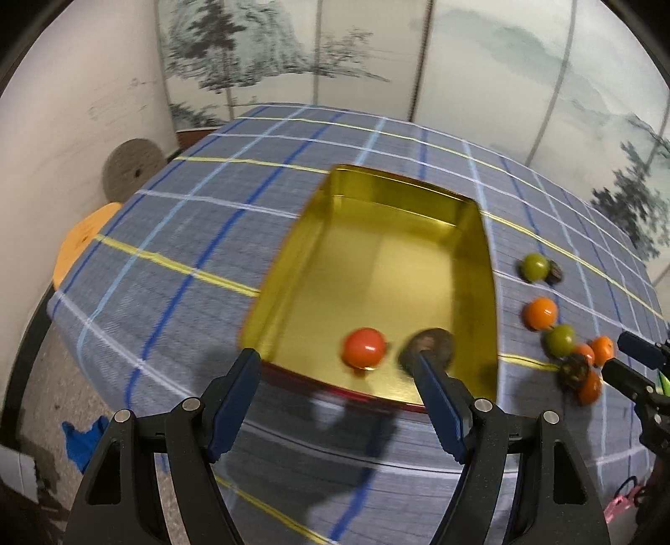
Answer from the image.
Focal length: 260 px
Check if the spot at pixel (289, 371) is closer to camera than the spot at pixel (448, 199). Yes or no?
yes
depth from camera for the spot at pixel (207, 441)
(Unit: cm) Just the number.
5.8
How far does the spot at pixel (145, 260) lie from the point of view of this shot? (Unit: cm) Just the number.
24.1
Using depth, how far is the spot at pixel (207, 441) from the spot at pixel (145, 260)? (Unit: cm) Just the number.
27.0
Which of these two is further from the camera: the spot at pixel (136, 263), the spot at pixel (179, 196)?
spot at pixel (179, 196)
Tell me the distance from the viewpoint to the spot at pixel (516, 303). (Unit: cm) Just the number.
23.6
